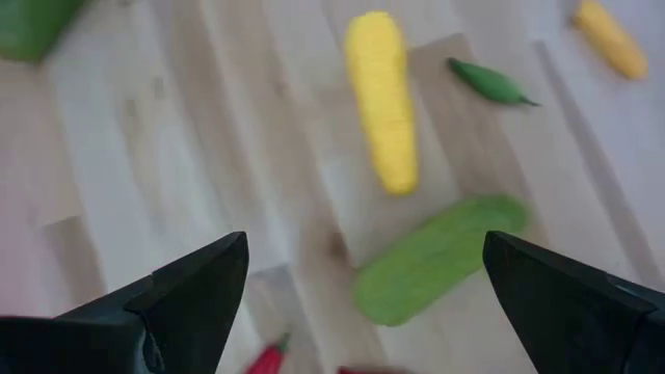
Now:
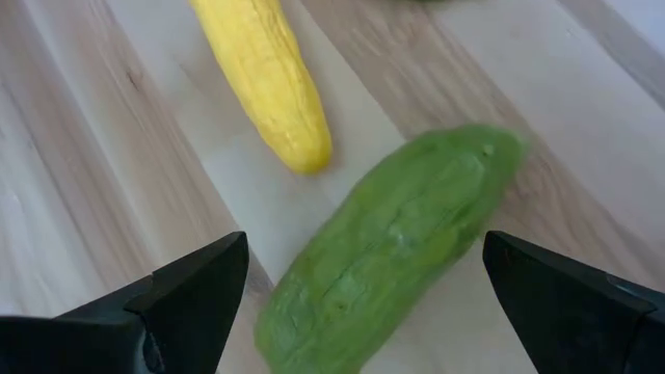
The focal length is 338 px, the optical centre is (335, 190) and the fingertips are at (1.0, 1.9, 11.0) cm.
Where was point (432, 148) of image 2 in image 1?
[483, 205]
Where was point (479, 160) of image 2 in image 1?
[508, 220]
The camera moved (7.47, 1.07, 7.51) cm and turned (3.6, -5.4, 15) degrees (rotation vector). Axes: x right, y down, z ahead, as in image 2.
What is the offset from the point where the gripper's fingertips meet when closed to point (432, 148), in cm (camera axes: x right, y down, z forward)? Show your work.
In image 1: (483, 205)
Lens distortion: small
Without the rotation = (483, 205) rotated by (-3.6, 5.4, -15) degrees = (524, 182)
Parallax in x = 524 - 432 = 92 px
Pixels from centre = 524 - 335 = 189 px
Depth = (focal length × move right - pixels from centre × move ahead) / parallax = (338 × 7.47 - 189 × 7.51) / 92 = (2524.86 - 1419.39) / 92 = 1105.47 / 92 = 12.0 cm
Right of the camera = (x - centre x) × depth / focal length = (432 - 335) × 12.0 / 338 = 3.4 cm
Down from the camera = (y - centre y) × depth / focal length = (148 - 190) × 12.0 / 338 = -1.5 cm
Offset = (right, down, depth) - fingertips = (3.4, -1.5, 12.0) - (1.0, 1.9, 11.0) = (2.4, -3.4, 1.0) cm
Between the fingers? no
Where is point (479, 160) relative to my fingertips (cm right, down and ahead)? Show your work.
In image 1: (508, 220)
Lens distortion: small
Without the rotation = (508, 220) rotated by (-3.6, 5.4, -15) degrees = (556, 191)
Parallax in x = 556 - 479 = 77 px
Pixels from centre = 556 - 335 = 221 px
Depth = (focal length × move right - pixels from centre × move ahead) / parallax = (338 × 7.47 - 221 × 7.51) / 77 = (2524.86 - 1659.71) / 77 = 865.15 / 77 = 11.2 cm
Right of the camera = (x - centre x) × depth / focal length = (479 - 335) × 11.2 / 338 = 4.8 cm
Down from the camera = (y - centre y) × depth / focal length = (160 - 190) × 11.2 / 338 = -1.0 cm
Offset = (right, down, depth) - fingertips = (4.8, -1.0, 11.2) - (1.0, 1.9, 11.0) = (3.8, -2.9, 0.2) cm
Between the fingers? no
